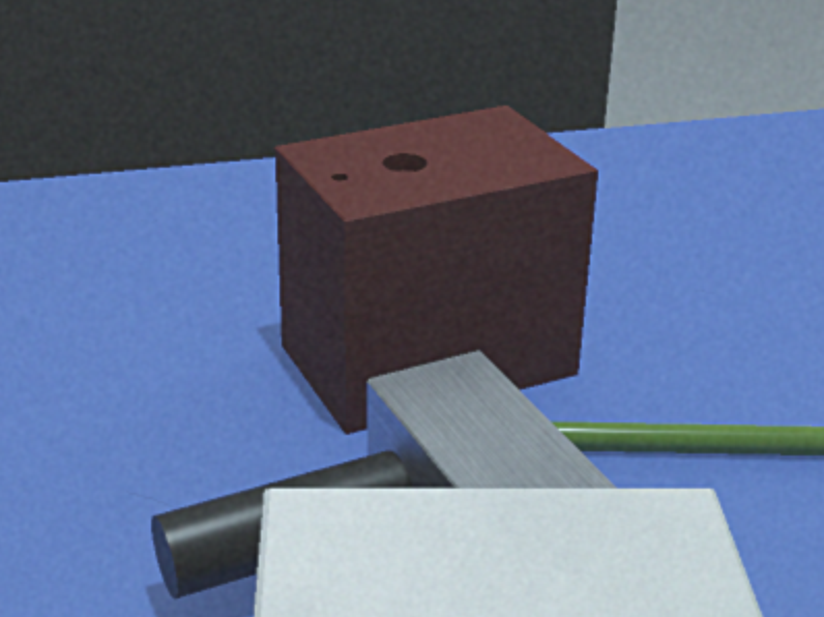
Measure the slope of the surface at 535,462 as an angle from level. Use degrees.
0

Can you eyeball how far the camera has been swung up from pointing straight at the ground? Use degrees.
59

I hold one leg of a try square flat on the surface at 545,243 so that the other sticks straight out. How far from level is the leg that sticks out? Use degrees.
0

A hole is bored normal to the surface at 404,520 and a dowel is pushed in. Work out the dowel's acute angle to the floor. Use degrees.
90

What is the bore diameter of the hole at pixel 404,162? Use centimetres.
1.3

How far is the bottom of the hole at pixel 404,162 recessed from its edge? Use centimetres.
0.5

